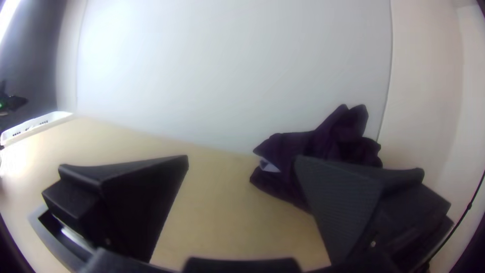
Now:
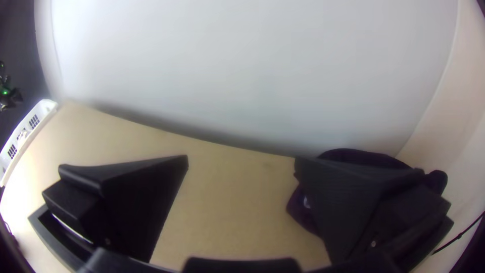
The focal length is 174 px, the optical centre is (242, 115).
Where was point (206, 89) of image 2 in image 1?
[197, 114]
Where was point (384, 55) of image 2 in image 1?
[323, 74]
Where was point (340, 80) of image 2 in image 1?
[291, 99]
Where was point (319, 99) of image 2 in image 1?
[278, 116]
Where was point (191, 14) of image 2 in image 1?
[190, 60]
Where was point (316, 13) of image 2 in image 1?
[267, 55]
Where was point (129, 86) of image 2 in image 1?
[139, 112]
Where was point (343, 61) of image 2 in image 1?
[290, 84]
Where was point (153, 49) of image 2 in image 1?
[162, 83]
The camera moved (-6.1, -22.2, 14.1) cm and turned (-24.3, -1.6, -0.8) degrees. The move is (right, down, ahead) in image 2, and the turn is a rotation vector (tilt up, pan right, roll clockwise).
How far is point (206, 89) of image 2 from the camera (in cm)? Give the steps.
Match in image 1: (197, 114)
Lens distortion: small
With the camera's turn undone = (197, 114) rotated by (24.3, 1.6, 0.8) degrees = (199, 35)
Disparity in y = 35 - 89 = -54 px
Pixels from centre = 35 - 115 = -80 px
Depth = (focal length × move down - pixels from centre × move ahead) / disparity = (174 × (-22.2) - (-80) × 14.1) / (-54) = (-3862.8 - (-1128)) / (-54) = -2734.8 / (-54) = 50.6 cm
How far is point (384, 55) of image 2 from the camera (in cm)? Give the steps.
Match in image 1: (323, 74)
Lens distortion: too large to triangulate
Depth ≈ 33.8 cm
